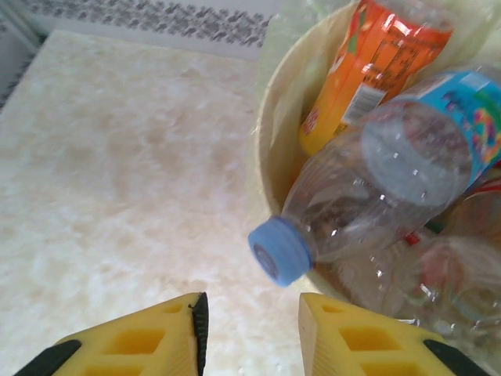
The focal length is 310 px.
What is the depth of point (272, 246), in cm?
14.7
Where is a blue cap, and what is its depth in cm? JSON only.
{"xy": [279, 247], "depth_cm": 14.5}
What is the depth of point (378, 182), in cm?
13.8
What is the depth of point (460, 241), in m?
0.13
